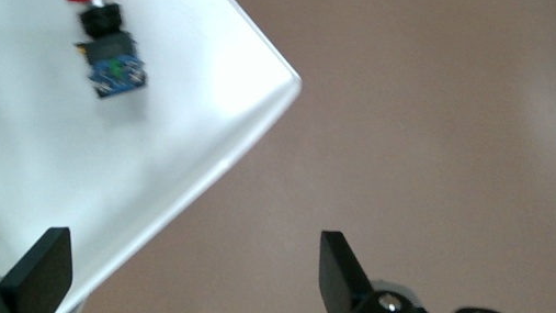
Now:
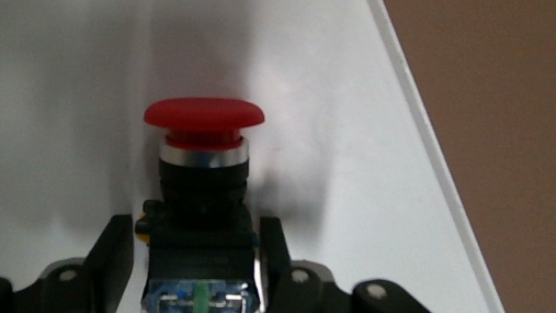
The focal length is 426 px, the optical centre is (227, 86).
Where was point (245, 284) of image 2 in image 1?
[132, 56]
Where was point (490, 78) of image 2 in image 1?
out of view
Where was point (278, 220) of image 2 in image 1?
on the gripper
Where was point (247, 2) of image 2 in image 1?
out of view
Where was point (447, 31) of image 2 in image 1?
out of view
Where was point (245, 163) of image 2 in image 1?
[117, 6]
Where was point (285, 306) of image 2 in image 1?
on the gripper
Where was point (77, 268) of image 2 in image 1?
on the gripper
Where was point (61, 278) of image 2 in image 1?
on the gripper
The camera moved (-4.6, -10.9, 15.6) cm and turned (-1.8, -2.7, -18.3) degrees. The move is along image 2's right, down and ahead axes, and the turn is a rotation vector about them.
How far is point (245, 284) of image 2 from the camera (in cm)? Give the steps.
In image 1: (132, 56)
Lens distortion: small
Corrected for the turn = (132, 56) rotated by (1.8, 2.7, 18.3) degrees = (168, 18)
Shift in y = 18 - 284 = -266 px
Pixels from centre = 18 - 86 = -68 px
Depth = (focal length * move down - pixels from centre * move ahead) / shift = (426 * (-10.9) - (-68) * 15.6) / (-266) = (-4643.4 - (-1060.8)) / (-266) = -3582.6 / (-266) = 13.5 cm
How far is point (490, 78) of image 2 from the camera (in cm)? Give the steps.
In image 1: out of view, so can't triangulate
Depth ~ 30.3 cm
